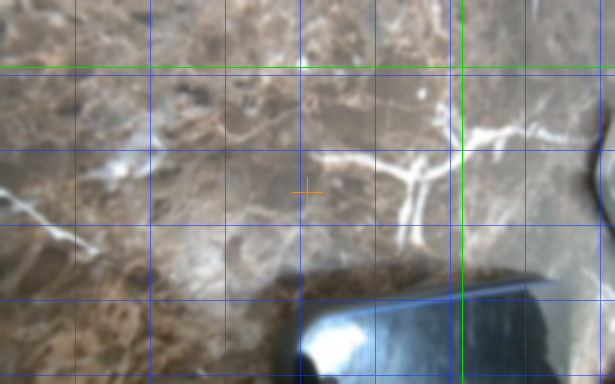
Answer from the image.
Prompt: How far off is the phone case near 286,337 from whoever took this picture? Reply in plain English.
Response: It's 9.3 centimetres away.

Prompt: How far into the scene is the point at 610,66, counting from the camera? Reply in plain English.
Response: That's 23.6 centimetres.

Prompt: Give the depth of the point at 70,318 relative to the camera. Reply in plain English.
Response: Maybe 7.4 centimetres.

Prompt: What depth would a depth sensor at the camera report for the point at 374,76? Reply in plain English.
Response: About 12.4 centimetres from the camera.

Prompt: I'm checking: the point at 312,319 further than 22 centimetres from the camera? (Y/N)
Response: N

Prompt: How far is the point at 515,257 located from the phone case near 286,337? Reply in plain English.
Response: Around 13.3 centimetres.

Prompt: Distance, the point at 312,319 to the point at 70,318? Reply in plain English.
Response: Somewhere around 5.8 centimetres.

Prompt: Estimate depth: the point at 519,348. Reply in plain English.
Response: Its depth is about 14.3 centimetres.

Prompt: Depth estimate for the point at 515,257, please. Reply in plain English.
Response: It's 17.2 centimetres away.

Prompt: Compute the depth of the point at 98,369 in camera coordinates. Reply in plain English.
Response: The depth is 7.7 centimetres.

